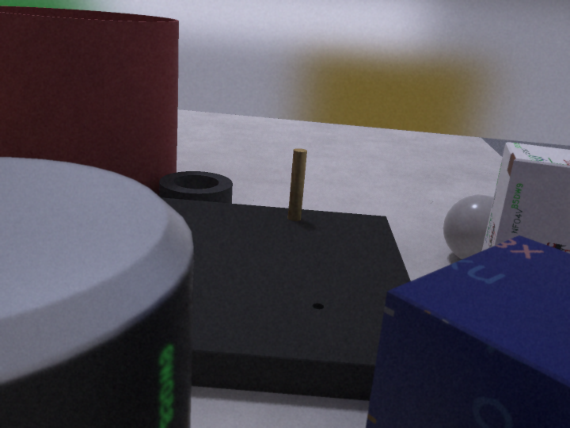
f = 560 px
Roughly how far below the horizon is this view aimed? 21°
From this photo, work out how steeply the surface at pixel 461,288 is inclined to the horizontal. 0°
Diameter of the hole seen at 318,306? 5 millimeters
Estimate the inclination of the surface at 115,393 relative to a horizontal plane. 90°
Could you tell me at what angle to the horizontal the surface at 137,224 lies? 0°
